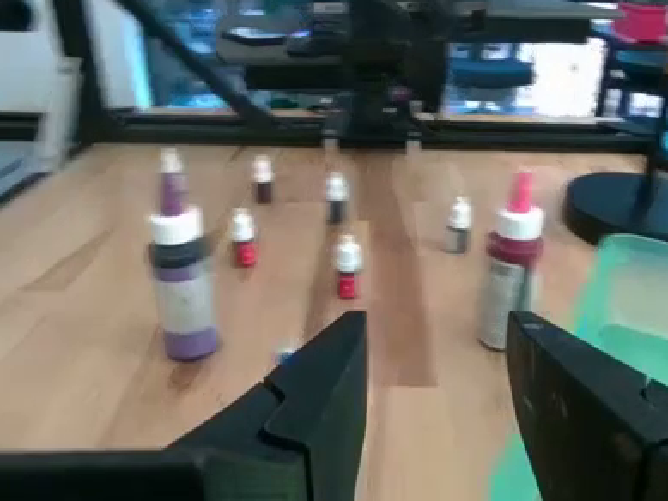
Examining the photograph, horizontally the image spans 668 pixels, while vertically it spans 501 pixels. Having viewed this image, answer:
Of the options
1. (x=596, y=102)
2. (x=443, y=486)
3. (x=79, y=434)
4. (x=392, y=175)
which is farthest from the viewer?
(x=596, y=102)

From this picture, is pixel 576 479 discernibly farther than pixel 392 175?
No

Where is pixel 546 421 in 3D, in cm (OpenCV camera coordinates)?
(3.3, 2.6, 8.3)

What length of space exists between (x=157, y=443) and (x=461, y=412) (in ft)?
0.543

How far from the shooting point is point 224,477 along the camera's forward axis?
4.0cm

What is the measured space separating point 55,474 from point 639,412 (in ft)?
0.195

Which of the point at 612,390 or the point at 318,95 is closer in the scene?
the point at 612,390

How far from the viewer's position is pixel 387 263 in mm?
464

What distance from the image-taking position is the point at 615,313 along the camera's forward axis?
36.9cm

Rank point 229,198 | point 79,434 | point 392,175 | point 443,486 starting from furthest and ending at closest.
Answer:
point 392,175, point 229,198, point 79,434, point 443,486

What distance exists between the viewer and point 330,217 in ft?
1.738

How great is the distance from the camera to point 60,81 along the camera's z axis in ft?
2.252

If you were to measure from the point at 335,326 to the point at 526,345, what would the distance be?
3.2 cm

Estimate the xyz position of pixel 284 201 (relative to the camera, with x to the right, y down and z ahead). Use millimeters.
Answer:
(-49, -50, 577)

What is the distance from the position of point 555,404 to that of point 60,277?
0.448 metres

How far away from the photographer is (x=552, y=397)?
8.0 centimetres

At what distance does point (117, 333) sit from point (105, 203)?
9.11 inches

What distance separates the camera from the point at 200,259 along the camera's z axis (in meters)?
0.334

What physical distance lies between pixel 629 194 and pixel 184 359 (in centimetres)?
43.0

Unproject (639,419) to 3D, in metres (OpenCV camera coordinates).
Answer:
(0.035, 0.019, 0.061)

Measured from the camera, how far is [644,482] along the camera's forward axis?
0.057 meters

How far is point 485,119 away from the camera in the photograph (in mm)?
804

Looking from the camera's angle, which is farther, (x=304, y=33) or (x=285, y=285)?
(x=304, y=33)
